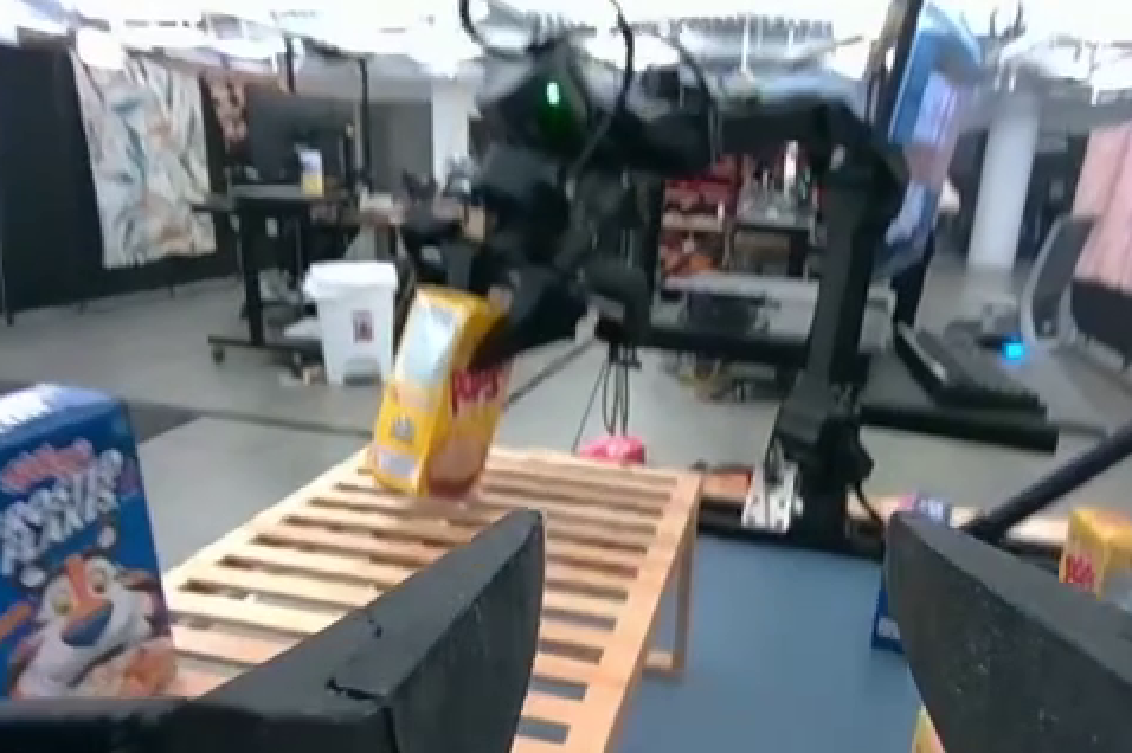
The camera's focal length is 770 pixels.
Q1. What size is the yellow box at (444, 398) along its longest edge?
[a] 7.9 cm [b] 3.0 cm [c] 12.9 cm [d] 4.8 cm
A1. c

